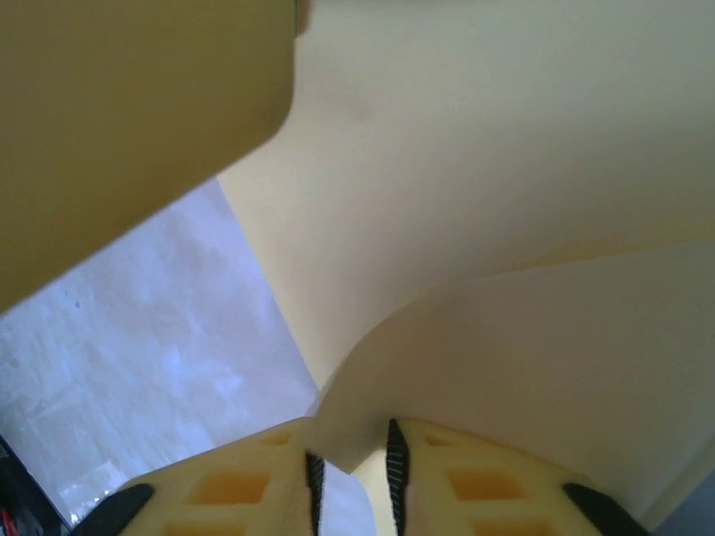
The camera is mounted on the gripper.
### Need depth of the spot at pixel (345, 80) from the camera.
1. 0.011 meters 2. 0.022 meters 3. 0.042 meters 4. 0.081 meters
4.

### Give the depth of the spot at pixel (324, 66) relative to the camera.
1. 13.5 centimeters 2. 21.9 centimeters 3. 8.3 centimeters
3.

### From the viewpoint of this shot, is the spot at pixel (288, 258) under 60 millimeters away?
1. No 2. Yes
1.

